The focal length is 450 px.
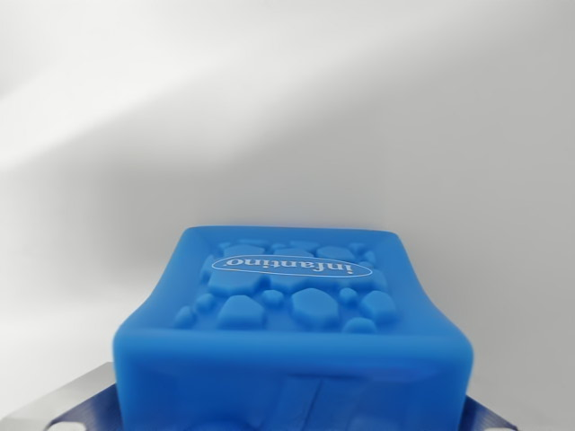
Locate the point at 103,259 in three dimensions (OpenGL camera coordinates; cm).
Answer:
(-5.2, -1.2, -12.6)

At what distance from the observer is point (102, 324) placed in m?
0.131

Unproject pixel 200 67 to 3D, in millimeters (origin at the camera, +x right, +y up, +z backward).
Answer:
(-23, 36, -111)

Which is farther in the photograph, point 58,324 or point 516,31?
point 58,324

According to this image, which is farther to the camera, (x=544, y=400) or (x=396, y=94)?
(x=544, y=400)

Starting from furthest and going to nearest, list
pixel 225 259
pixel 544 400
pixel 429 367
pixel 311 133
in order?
pixel 544 400, pixel 311 133, pixel 225 259, pixel 429 367

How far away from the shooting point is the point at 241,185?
119 mm

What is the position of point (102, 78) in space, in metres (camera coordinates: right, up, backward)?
(-0.047, 0.034, -0.111)

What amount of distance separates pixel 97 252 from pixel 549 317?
0.419 ft

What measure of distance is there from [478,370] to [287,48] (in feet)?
0.347

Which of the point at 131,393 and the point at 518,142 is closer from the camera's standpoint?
the point at 131,393

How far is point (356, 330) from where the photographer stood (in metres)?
0.076

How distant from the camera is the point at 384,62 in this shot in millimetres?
110

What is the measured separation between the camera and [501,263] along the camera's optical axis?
4.95 inches

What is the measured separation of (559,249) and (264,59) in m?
0.093

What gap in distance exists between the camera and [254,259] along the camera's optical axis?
9.5 cm

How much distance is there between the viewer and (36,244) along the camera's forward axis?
0.124 metres

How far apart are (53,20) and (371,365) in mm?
104

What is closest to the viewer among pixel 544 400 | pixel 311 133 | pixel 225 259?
pixel 225 259

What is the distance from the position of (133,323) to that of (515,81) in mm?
102

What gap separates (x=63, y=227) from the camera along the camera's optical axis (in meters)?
0.123

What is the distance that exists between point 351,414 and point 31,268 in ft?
0.322

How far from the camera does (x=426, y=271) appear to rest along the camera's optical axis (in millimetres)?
126
